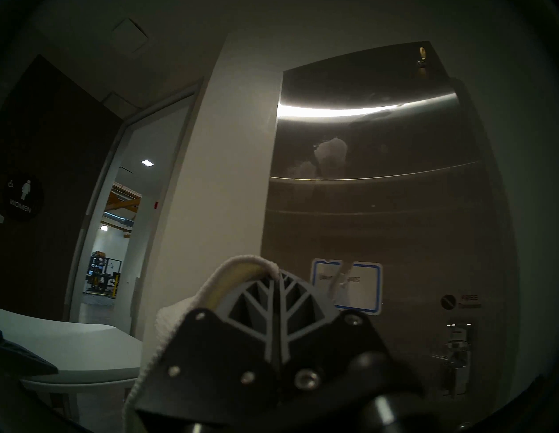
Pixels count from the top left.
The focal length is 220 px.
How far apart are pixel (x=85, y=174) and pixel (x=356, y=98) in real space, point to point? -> Just about 71.9 inches.
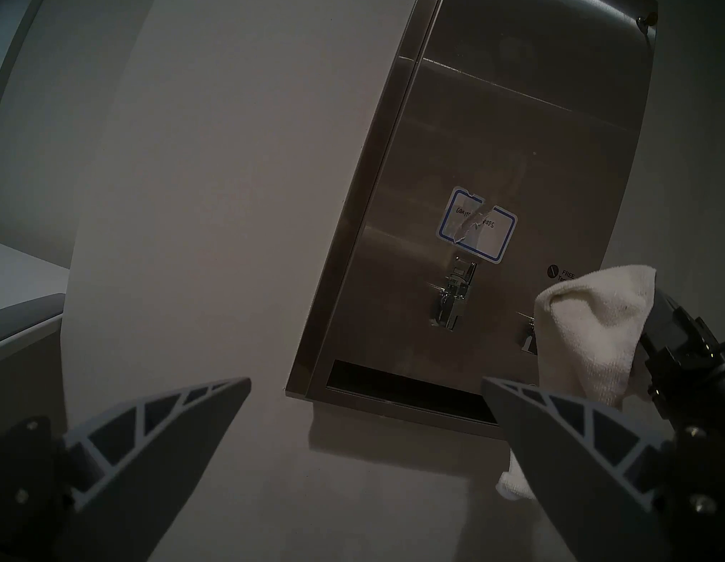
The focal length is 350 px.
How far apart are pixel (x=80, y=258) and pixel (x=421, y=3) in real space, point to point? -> Just about 18.9 inches.
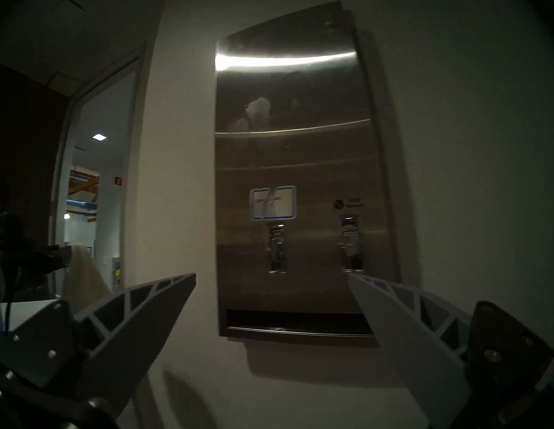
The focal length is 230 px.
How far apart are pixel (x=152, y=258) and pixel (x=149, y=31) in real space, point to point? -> Just about 55.7 inches.
